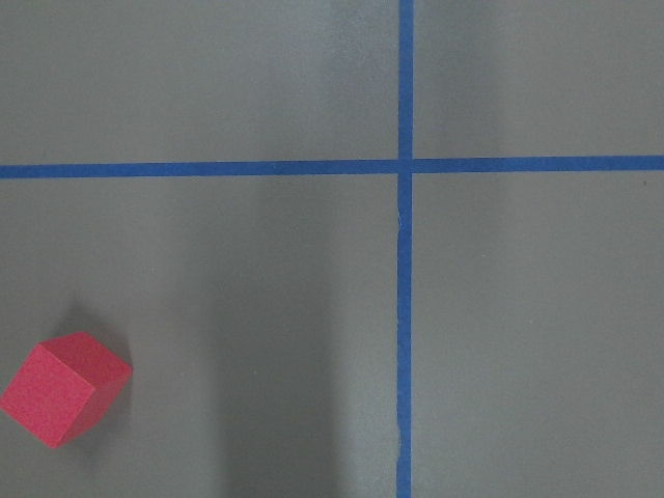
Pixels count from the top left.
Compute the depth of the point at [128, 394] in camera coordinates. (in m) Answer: 0.355 meters
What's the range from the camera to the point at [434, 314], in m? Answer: 0.336 meters
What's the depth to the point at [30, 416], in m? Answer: 0.308 meters
